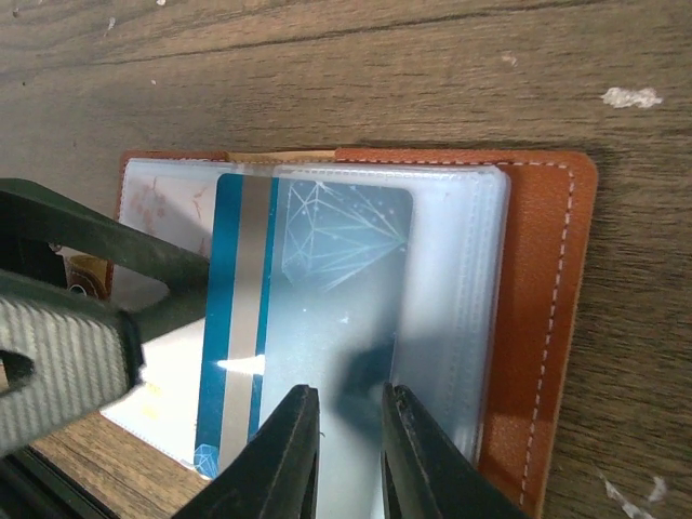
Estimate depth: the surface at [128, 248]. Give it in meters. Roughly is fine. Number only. 0.12
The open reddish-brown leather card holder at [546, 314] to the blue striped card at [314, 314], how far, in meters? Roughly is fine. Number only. 0.05
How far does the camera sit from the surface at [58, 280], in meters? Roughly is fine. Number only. 0.14
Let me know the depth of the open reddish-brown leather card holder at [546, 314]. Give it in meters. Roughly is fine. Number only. 0.08
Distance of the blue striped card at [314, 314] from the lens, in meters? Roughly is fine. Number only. 0.10
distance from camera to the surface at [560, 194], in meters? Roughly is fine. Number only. 0.08
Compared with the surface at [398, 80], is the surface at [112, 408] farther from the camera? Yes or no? Yes.
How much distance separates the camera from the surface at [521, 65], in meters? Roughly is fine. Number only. 0.09
